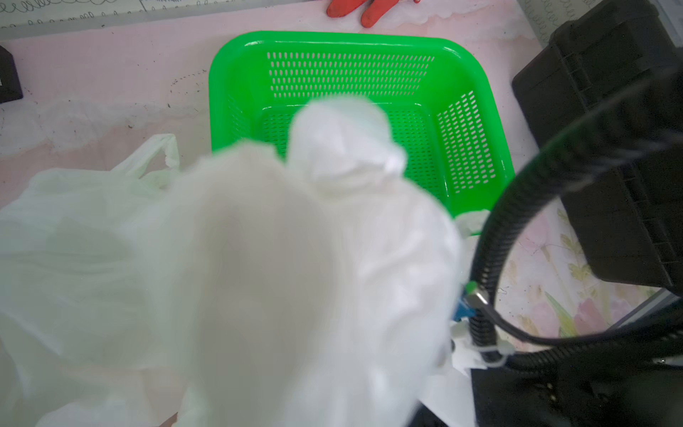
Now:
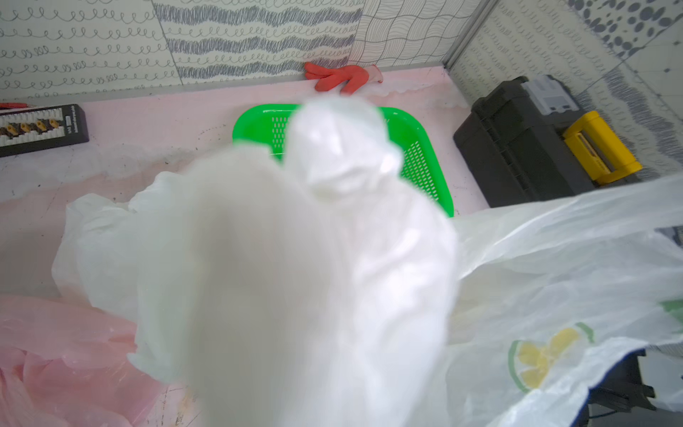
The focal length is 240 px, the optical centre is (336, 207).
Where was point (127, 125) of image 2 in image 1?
[72, 73]
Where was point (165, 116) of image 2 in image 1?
[124, 58]
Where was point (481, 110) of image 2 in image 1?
[567, 41]
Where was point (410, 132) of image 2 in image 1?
[462, 76]
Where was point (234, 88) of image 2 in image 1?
[216, 14]
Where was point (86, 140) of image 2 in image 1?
[19, 96]
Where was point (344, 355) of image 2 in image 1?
moved
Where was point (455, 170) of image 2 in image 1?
[511, 131]
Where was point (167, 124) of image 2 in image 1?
[127, 71]
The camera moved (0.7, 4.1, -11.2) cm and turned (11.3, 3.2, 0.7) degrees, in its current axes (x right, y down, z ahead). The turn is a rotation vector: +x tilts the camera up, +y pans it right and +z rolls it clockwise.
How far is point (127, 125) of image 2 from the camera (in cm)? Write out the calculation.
Same point in image 1: (72, 73)
Lens distortion: small, but non-square pixels can throw off triangulation
Estimated depth ≈ 45.0 cm
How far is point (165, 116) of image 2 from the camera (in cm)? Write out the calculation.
Same point in image 1: (124, 58)
Lens distortion: small, but non-square pixels can throw off triangulation
Estimated depth ≈ 47.6 cm
